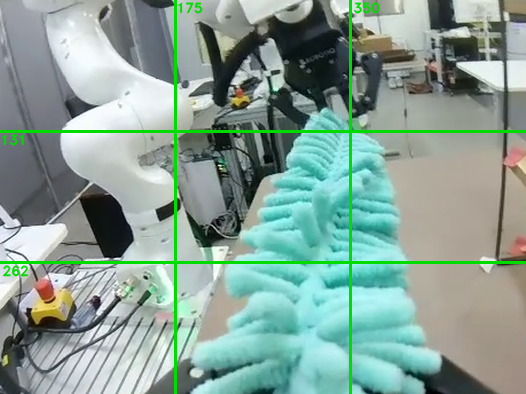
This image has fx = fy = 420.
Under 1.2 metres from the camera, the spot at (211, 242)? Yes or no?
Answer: No
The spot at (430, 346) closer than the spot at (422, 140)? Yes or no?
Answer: Yes
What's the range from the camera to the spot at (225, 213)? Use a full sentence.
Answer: The distance from the camera to the spot at (225, 213) comes out to 2.57 metres.
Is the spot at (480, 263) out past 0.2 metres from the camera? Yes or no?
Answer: Yes
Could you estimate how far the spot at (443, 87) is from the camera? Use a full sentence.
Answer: From where the picture was taken, the spot at (443, 87) is about 5.00 metres away.
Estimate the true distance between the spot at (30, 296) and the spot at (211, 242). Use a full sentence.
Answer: The spot at (30, 296) and the spot at (211, 242) are 1.66 metres apart.
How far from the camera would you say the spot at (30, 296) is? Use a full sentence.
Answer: Seen from the camera, the spot at (30, 296) lies at a depth of 0.85 metres.
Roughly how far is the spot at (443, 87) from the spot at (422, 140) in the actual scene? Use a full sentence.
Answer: The direct distance between the spot at (443, 87) and the spot at (422, 140) works out to 2.01 metres.
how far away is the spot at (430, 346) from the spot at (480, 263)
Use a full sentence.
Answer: Taking depth into account, the spot at (480, 263) and the spot at (430, 346) are 0.17 metres apart.
